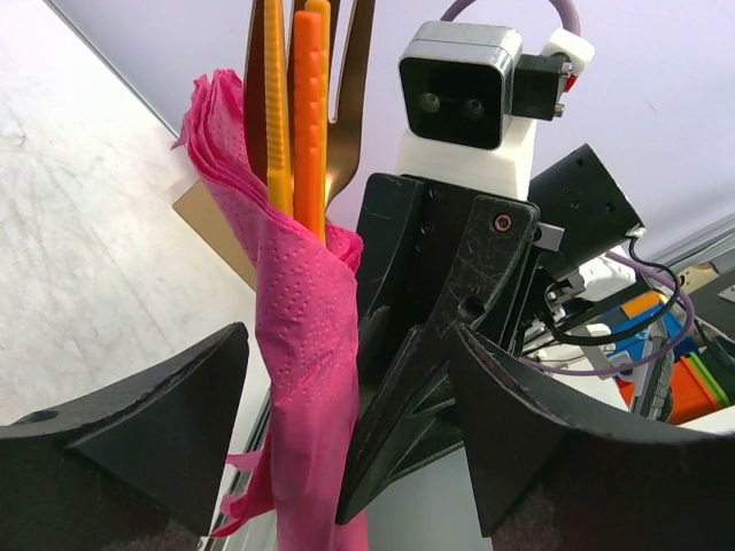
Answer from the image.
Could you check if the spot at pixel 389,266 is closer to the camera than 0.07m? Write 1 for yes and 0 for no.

0

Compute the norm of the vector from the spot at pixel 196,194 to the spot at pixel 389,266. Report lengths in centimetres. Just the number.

44.6

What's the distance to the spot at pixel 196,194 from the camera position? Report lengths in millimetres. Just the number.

551

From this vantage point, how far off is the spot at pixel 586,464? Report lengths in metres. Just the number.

0.057

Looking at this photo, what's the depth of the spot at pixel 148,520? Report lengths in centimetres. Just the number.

8.1

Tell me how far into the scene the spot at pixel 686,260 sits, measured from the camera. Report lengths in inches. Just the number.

27.4

